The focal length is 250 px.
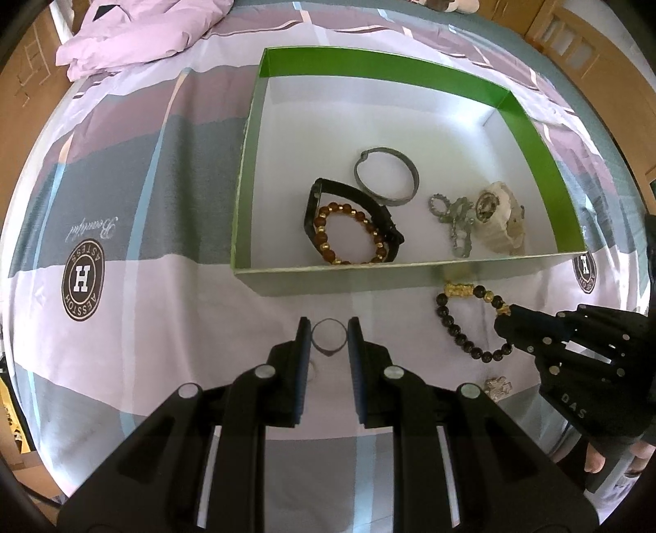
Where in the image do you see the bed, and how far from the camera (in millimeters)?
(163, 311), 161 millimeters

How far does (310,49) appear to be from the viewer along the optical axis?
0.165 m

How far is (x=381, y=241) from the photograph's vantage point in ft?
0.600

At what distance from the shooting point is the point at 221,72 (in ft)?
0.797

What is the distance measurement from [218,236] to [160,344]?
97 mm

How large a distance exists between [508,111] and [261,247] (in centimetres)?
30.9

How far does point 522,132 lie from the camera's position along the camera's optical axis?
0.618 ft

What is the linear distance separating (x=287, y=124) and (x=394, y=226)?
144mm

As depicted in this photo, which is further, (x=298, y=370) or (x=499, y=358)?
(x=499, y=358)

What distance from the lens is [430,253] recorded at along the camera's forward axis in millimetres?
193

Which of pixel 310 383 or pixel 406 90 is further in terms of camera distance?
pixel 406 90

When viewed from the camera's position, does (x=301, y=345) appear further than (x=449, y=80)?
No

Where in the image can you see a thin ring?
[326, 336]

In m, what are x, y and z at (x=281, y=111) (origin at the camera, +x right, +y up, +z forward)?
(-0.048, 0.153, 0.223)

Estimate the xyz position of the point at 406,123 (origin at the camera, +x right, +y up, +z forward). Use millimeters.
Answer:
(85, 148, 233)

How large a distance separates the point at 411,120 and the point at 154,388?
0.350 meters

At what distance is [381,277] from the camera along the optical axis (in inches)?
5.35

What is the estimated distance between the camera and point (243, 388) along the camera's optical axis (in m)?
0.070

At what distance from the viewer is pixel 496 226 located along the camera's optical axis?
17.5 centimetres
